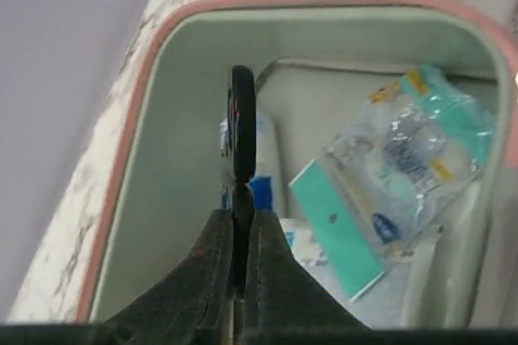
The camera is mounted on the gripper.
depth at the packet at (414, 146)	0.241 m
